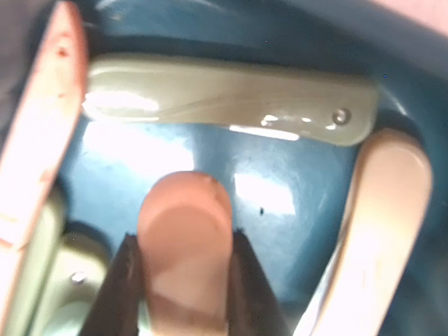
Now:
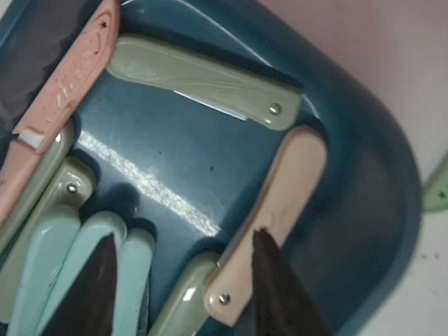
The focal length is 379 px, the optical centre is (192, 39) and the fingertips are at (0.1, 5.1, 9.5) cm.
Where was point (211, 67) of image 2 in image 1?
[232, 77]
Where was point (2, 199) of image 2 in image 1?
out of view
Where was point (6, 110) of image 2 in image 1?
out of view
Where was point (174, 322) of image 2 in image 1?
out of view
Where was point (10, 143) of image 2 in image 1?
out of view
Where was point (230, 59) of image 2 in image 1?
[258, 58]
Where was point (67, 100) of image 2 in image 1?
[39, 169]
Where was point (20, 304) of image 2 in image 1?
out of view
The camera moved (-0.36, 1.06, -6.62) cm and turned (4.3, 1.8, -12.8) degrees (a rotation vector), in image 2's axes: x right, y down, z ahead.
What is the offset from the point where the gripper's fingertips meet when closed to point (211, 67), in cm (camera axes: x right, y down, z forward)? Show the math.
Match in image 1: (232, 77)
Lens distortion: small
Corrected for the turn = (232, 77) rotated by (-4.3, -1.8, 12.8) degrees = (208, 112)
Parallax in y = 112 − 67 = 45 px
Pixels from centre = 112 − 39 = 73 px
Depth = (focal length × move down − pixels from centre × move ahead) / parallax = (379 × 1.06 − 73 × (-6.62)) / 45 = (401.74 − (-483.26)) / 45 = 885 / 45 = 19.7 cm
Right of the camera ≈ 1.0 cm
Down from the camera ≈ 1.3 cm
From the fingertips = (right, down, depth) − fingertips = (1.0, 1.3, 19.7) − (0.1, 5.1, 9.5) = (0.9, -3.8, 10.2) cm
Would closing now pinch that exact spot? no
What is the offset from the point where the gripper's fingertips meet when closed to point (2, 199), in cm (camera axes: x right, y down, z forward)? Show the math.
Match in image 1: out of view, so can't triangulate
Estimated depth ≈ 20.5 cm
Right of the camera ≈ -10.3 cm
Down from the camera ≈ 8.1 cm
From the fingertips = (right, down, depth) − fingertips = (-10.3, 8.1, 20.5) − (0.1, 5.1, 9.5) = (-10.4, 3.0, 11.0) cm
Would closing now pinch that exact spot? no
